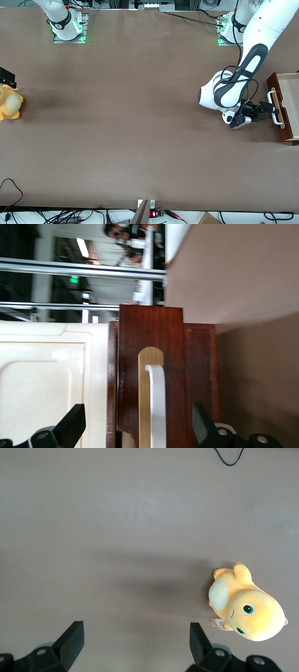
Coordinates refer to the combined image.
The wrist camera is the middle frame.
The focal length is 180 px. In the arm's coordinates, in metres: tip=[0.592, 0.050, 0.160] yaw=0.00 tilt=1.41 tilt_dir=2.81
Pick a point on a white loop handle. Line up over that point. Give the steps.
White loop handle: pixel (158, 404)
Going straight down, the gripper lands at: (287, 390)
Error right in the image ≈ 0.010 m (measured parallel to the ground, though from here the point appears left of the landing spot)
Error up in the image ≈ -0.005 m
Image right, in the arm's axes = (cos(yaw), sin(yaw)) = (cos(0.00), sin(0.00)) = (1.000, 0.000)
Image up, in the arm's axes = (-sin(yaw), cos(yaw)) = (0.000, 1.000)
Move = error right · image right + error up · image up = 0.010 · (1.000, 0.000) + (-0.005) · (0.000, 1.000) = (0.010, -0.005) m
Goal = tip + move = (0.592, 0.050) + (0.010, -0.005) = (0.602, 0.045) m
Length of the move = √(0.010² + (-0.005)²) = 0.011 m
Lined up already (within 0.02 m)? 0.011 < 0.02, so yes
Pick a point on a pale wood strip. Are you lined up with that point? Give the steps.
Pale wood strip: pixel (144, 396)
Going straight down, the gripper lands at: (287, 390)
Error right in the image ≈ -0.022 m
Error up in the image ≈ -0.004 m
Image right, in the arm's axes = (cos(yaw), sin(yaw)) = (cos(0.00), sin(0.00)) = (1.000, 0.000)
Image up, in the arm's axes = (-sin(yaw), cos(yaw)) = (0.000, 1.000)
Move = error right · image right + error up · image up = -0.022 · (1.000, 0.000) + (-0.004) · (0.000, 1.000) = (-0.022, -0.004) m
Goal = tip + move = (0.592, 0.050) + (-0.022, -0.004) = (0.570, 0.046) m
Length of the move = √((-0.022)² + (-0.004)²) = 0.022 m
Lined up (within 0.02 m)? 0.022 ≥ 0.02, so no
